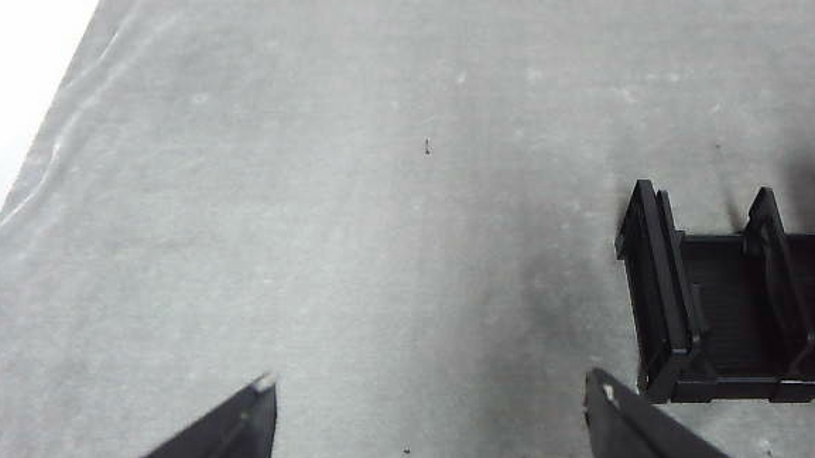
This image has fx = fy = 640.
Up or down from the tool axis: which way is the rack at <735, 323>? down
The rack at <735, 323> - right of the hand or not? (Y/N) Y
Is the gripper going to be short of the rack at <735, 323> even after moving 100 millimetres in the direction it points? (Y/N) Y
